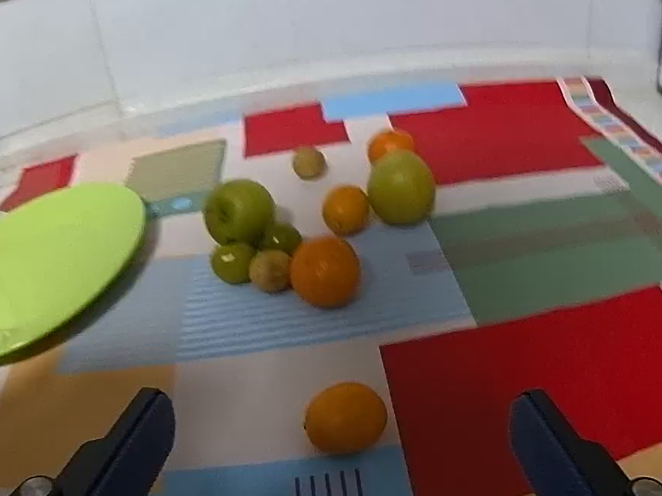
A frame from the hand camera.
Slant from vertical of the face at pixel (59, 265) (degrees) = 89 deg
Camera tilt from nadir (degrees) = 52 deg
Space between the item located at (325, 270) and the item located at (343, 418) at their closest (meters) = 0.068 m
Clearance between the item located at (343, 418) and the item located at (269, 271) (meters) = 0.095 m
